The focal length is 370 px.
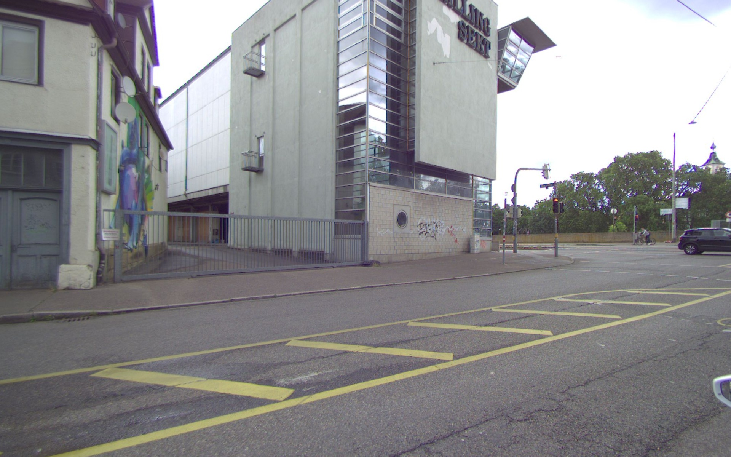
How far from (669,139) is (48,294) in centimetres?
5104

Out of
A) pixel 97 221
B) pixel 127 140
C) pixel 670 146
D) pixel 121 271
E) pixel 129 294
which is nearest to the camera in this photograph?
pixel 129 294

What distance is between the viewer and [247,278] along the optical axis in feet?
37.2

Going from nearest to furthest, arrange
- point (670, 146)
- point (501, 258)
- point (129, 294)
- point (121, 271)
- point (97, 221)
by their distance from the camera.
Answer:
point (129, 294) → point (97, 221) → point (121, 271) → point (501, 258) → point (670, 146)

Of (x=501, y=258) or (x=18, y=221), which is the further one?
(x=501, y=258)

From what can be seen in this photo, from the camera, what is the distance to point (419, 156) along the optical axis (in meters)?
18.6

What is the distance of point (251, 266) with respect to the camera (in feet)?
43.7

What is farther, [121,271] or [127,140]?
[127,140]

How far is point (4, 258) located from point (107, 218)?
269cm

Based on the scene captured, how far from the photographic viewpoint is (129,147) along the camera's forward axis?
46.6 ft

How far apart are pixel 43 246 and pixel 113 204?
299cm

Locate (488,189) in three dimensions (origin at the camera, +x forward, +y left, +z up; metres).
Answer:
(25.81, -8.27, 2.74)

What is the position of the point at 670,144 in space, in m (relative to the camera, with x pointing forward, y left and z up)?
(39.59, -31.88, 8.76)

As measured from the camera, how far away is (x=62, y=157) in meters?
9.28

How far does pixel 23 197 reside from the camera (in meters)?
9.17

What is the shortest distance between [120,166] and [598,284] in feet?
50.1

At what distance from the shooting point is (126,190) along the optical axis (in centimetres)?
1372

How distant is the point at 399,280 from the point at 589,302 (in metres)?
5.52

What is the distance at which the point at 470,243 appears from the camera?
23.4 m

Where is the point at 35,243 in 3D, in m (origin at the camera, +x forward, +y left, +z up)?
(9.23, 8.20, -0.29)

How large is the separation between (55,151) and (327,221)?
450 inches

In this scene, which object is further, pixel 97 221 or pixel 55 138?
pixel 97 221

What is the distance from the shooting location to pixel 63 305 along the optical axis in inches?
290
